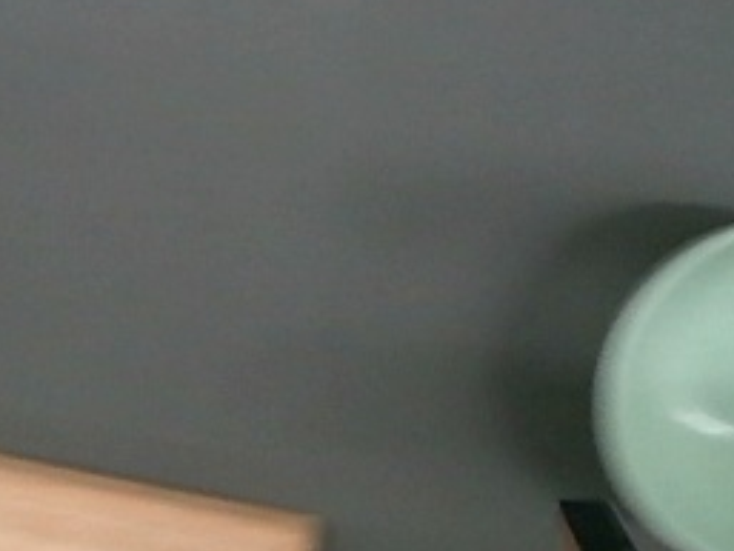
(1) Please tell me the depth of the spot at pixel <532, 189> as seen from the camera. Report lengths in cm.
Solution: About 43.8 cm.
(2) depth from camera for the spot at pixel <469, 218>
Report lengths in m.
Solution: About 0.443 m.
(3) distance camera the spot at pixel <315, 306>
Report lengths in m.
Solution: About 0.456 m.
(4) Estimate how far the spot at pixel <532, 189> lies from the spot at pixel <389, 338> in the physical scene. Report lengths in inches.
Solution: About 3.3 in.
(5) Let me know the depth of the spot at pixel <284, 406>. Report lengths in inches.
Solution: About 18.4 in.
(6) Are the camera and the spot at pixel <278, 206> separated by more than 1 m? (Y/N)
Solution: N.
